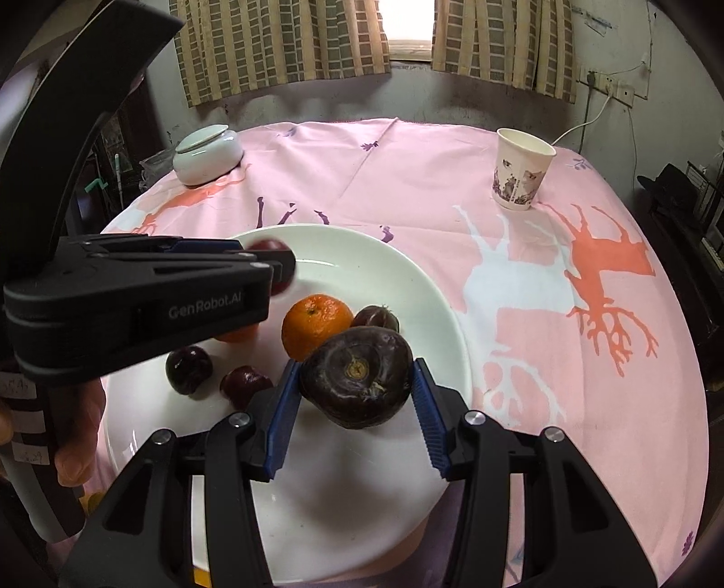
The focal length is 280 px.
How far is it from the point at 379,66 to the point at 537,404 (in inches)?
39.93

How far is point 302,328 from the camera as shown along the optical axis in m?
0.15

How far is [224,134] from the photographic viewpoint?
396mm

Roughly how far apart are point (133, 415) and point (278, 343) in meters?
0.14

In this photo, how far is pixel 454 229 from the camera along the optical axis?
0.861 ft

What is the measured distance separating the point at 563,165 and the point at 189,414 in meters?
0.59

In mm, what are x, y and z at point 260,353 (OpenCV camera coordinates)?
(-69, 41, 186)

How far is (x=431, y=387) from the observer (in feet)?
0.30

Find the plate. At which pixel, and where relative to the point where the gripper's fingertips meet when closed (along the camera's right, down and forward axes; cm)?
(362, 263), offset (0.2, -6.2, 8.2)

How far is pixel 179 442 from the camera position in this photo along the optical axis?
62 millimetres

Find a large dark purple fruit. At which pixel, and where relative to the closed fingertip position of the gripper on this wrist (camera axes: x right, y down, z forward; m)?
(358, 376), offset (-0.001, -0.005, -0.023)

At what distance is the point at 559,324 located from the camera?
174mm

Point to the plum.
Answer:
[272, 247]

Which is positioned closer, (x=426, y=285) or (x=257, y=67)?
(x=426, y=285)

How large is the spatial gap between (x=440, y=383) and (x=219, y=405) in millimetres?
142

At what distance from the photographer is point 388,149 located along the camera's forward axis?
1.298 ft

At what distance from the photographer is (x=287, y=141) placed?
466 millimetres

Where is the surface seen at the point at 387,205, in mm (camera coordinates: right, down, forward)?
(33, -102, 301)

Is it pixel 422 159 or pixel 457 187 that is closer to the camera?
pixel 457 187

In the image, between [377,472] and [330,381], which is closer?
[330,381]
